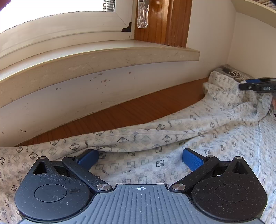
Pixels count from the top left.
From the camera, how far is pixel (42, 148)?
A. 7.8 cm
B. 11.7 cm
B.

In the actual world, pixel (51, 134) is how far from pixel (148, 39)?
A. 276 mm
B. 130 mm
A.

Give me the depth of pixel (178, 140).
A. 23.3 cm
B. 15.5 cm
B.

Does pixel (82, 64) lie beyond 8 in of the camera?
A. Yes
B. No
B.

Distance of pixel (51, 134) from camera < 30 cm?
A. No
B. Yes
B.

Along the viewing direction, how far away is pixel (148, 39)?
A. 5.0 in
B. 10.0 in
B.

